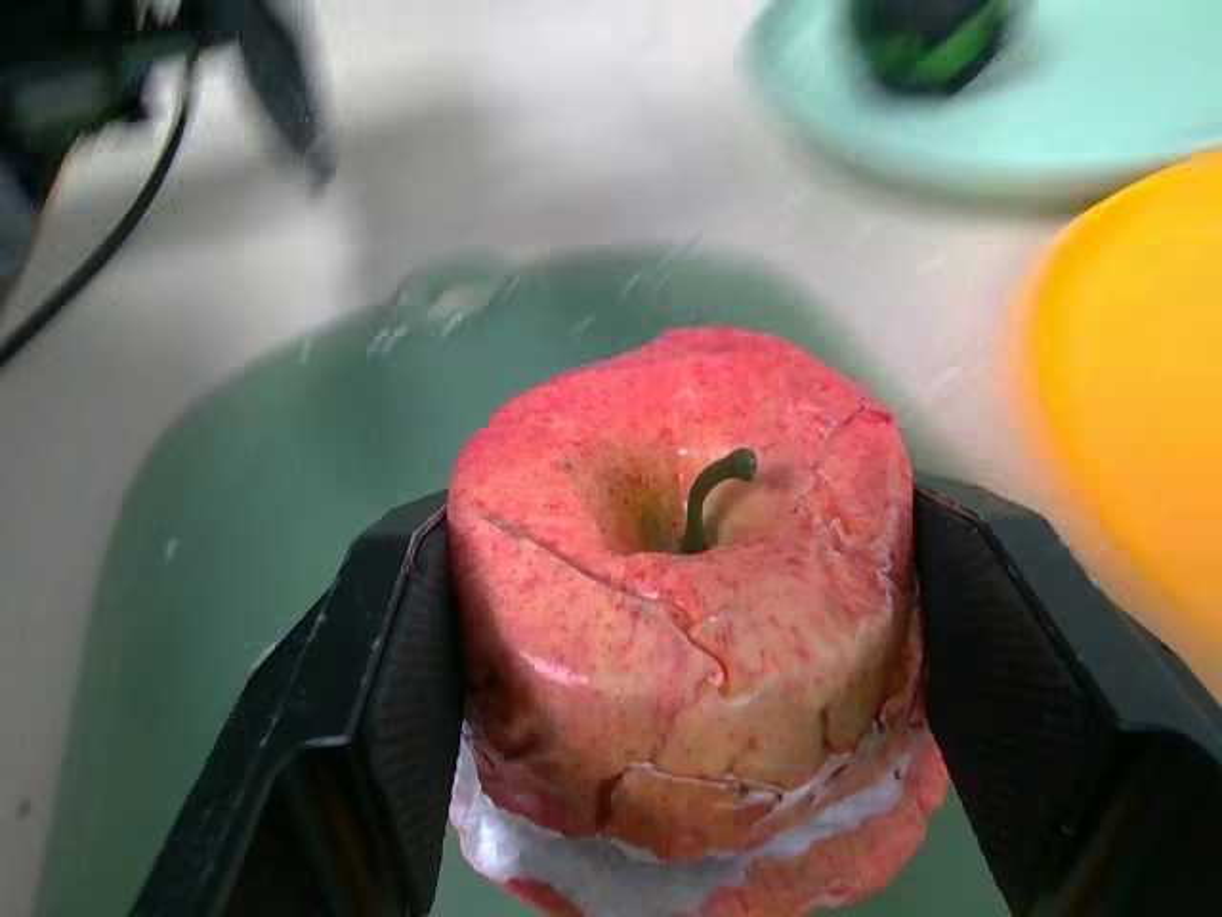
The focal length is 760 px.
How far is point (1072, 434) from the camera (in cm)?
18.0
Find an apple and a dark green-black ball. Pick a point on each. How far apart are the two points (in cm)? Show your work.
Apple: at (684, 581), depth ≈ 7.5 cm
Dark green-black ball: at (923, 46), depth ≈ 27.0 cm
Difference across the image ≈ 19.3 cm
Depth difference = 27.0 − 7.5 = 19.5 cm
Total distance = √(difference across the image² + depth difference²) = √(19.3² + 19.5²) = 27.4 cm
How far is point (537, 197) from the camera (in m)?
0.283
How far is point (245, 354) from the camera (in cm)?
24.6
